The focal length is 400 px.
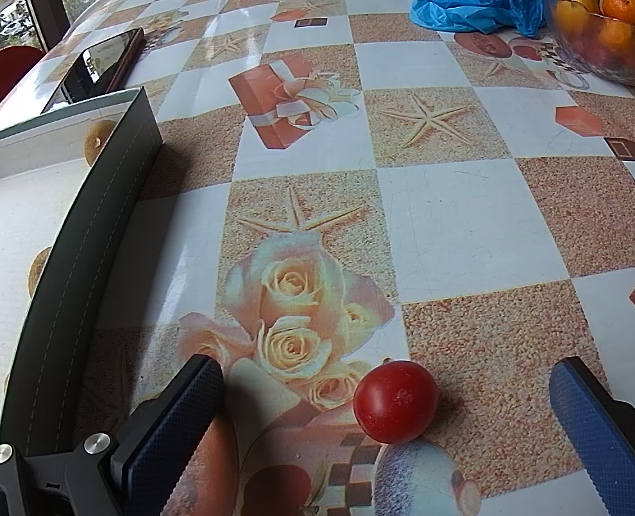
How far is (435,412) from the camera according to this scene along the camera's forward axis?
97mm

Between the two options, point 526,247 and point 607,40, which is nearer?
point 526,247

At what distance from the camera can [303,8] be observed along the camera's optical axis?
1.016ft

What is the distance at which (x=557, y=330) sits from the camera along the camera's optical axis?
0.11 meters

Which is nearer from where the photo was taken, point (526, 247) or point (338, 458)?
point (338, 458)

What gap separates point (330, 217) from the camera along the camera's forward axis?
154 millimetres

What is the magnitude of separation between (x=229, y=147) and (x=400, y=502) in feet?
0.55

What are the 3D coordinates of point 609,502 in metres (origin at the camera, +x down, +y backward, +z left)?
(0.053, -0.054, -0.058)

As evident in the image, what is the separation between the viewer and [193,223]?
16.2 cm

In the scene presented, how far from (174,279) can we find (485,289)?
11.5cm

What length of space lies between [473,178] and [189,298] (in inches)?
4.92

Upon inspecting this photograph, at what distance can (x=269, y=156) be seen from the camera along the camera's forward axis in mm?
180

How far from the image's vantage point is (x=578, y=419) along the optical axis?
7.8 cm

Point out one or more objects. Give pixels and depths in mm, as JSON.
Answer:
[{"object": "phone", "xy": [94, 71], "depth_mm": 277}, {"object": "blue plastic bag", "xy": [476, 0], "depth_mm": 236}, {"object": "bowl", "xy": [617, 61], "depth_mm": 183}, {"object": "small red tomato", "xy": [396, 411], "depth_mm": 92}]

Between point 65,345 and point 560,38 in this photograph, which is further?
point 560,38

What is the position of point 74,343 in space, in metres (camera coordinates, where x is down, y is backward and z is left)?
(0.031, -0.124, 0.091)

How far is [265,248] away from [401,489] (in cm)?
9.6

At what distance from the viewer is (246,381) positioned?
12.0 centimetres
